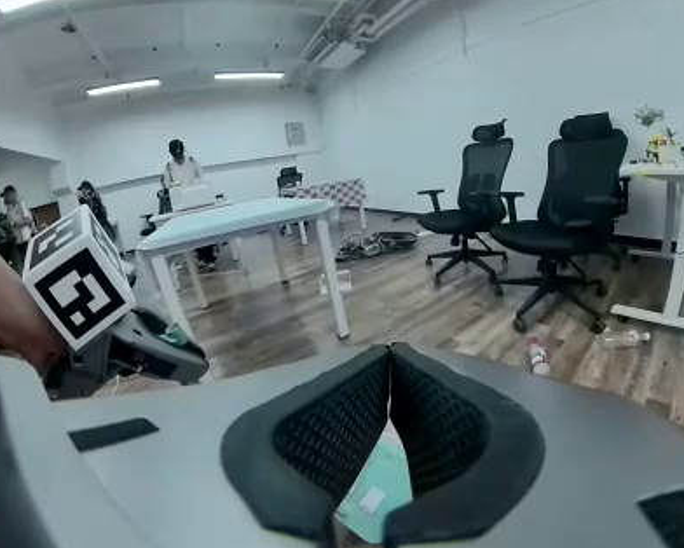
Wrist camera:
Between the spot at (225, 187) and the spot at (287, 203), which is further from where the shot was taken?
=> The spot at (225, 187)
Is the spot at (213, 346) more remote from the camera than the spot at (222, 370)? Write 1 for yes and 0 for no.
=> 1
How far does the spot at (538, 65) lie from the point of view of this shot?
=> 4.8 feet
